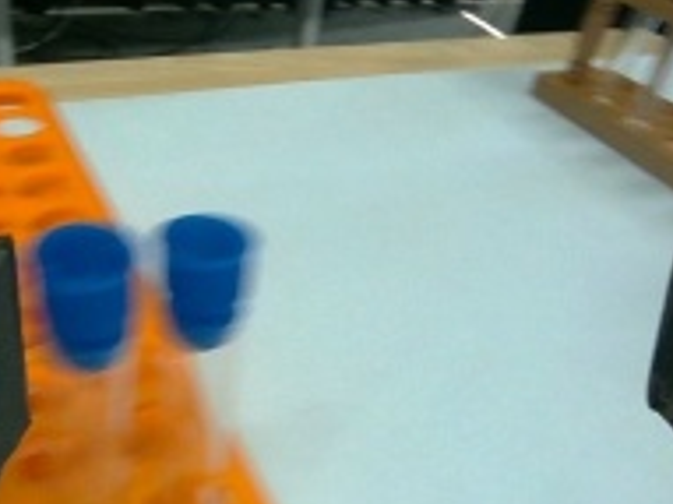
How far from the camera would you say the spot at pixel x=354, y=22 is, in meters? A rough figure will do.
2.45 meters
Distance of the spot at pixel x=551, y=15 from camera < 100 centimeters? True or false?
False
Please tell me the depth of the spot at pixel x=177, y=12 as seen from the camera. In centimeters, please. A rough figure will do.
225 centimeters
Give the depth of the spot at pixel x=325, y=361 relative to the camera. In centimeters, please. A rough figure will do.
28 centimeters
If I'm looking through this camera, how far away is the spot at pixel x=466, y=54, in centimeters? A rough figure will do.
62 centimeters
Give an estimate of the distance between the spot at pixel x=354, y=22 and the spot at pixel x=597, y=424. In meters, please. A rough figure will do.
2.31 meters
